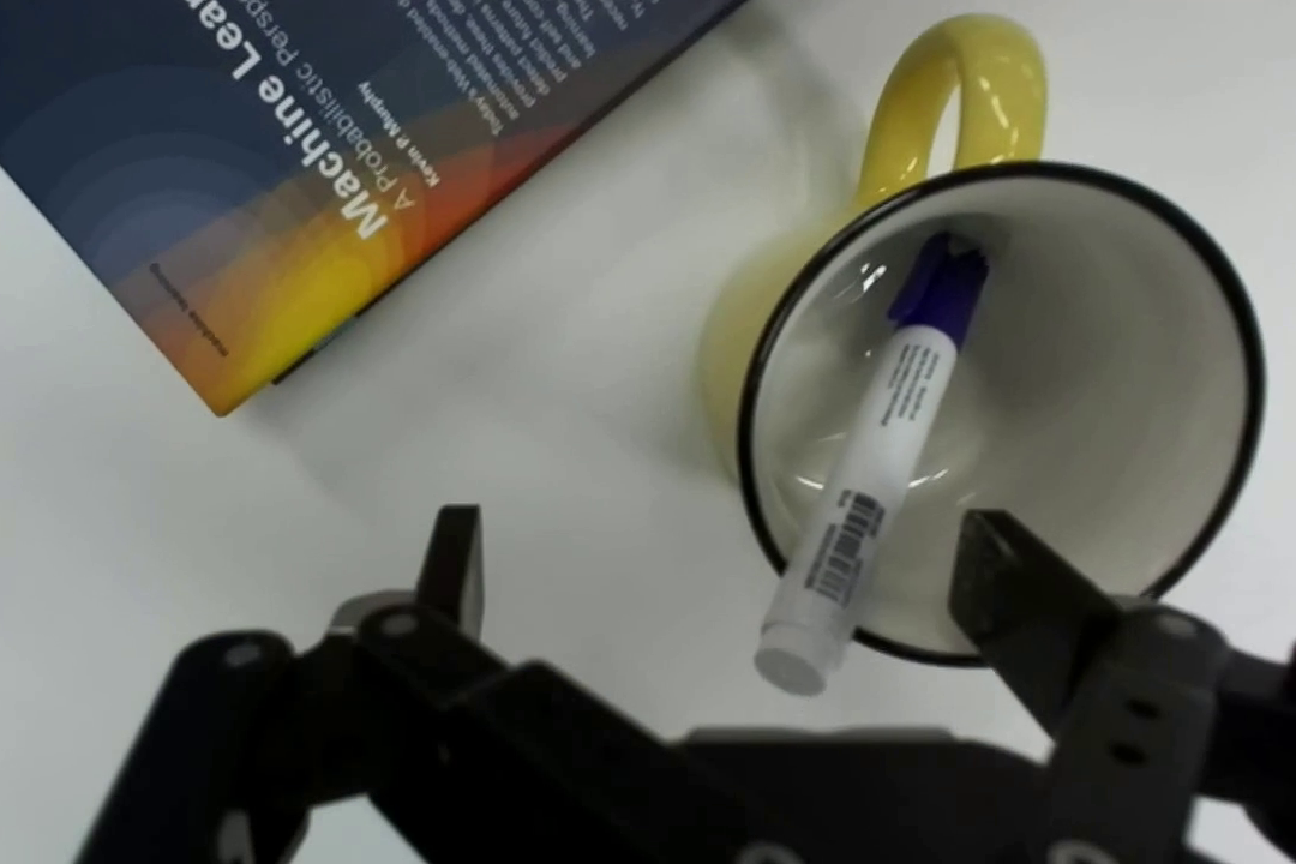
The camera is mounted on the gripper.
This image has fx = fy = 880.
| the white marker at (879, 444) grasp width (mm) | 14 |
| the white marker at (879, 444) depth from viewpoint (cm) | 17.5 |
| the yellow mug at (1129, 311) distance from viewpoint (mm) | 177 |
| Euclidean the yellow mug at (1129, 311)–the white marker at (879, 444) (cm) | 5.7 |
